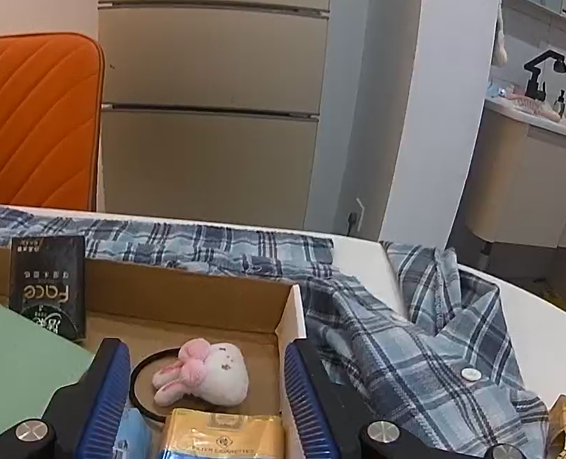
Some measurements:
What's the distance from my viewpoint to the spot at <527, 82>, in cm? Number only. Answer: 146.4
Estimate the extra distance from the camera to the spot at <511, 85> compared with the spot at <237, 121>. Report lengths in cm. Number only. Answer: 51.5
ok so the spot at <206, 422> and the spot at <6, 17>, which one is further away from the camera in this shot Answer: spot at <6, 17>
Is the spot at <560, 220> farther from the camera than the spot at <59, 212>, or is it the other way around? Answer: spot at <560, 220>
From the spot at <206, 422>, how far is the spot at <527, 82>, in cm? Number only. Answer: 178.4
